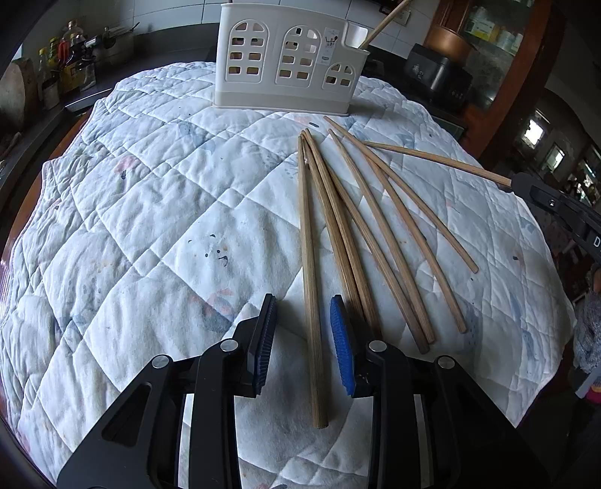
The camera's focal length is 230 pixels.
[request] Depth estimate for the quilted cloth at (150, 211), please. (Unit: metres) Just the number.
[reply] 0.143
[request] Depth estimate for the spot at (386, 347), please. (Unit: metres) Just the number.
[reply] 0.074
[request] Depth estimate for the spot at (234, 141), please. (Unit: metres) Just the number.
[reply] 0.208
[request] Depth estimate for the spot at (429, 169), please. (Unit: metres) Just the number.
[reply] 0.272
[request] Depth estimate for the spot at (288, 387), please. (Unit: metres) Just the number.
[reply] 0.101
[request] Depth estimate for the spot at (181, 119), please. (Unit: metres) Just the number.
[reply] 0.222
